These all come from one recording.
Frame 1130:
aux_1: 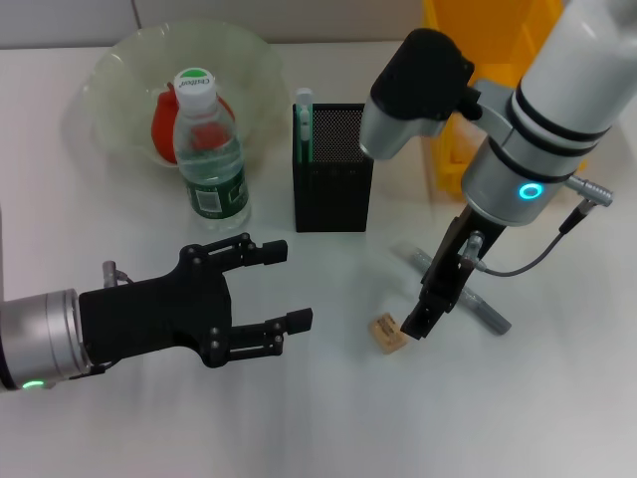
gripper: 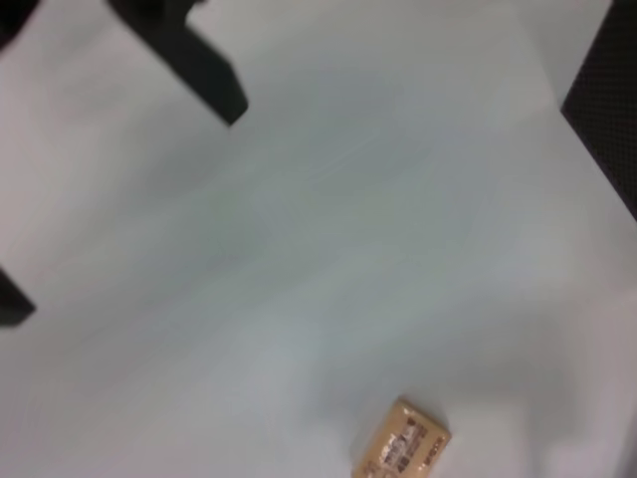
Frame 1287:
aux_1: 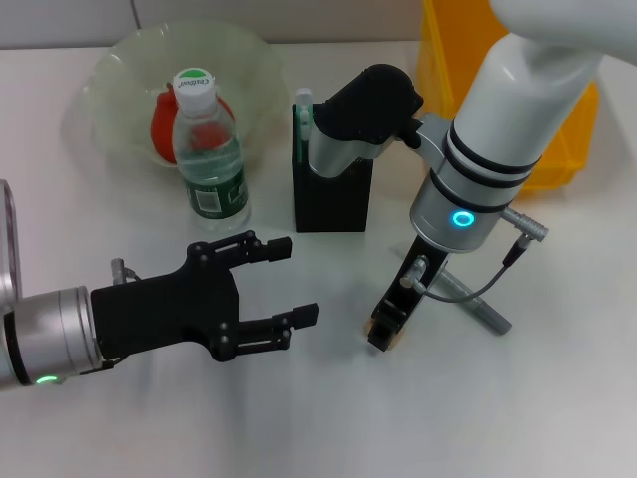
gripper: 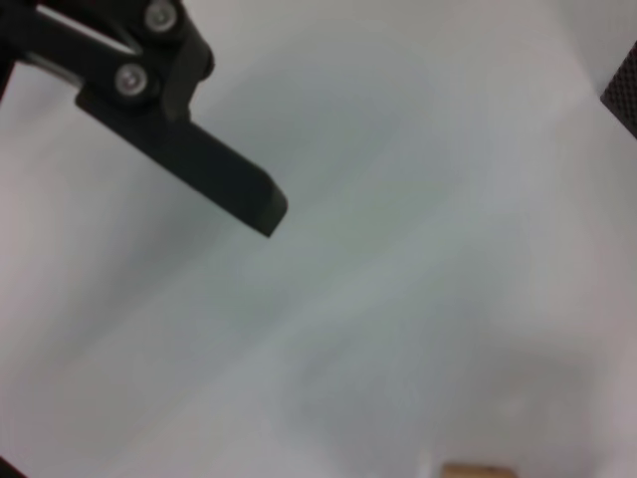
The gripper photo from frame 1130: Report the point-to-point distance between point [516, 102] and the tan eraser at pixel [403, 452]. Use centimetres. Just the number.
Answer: 13.6
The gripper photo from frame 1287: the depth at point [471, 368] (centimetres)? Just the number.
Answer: 18.9
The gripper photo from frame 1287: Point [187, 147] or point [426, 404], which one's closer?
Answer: point [187, 147]
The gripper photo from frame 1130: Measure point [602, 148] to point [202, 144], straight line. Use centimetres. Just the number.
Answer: 15.3
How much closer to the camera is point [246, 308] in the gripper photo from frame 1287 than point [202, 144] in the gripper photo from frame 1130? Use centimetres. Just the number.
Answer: 4.4
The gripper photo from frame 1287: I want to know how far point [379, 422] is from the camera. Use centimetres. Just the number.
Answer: 19.4
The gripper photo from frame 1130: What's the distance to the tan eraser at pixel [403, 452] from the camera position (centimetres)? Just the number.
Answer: 20.8
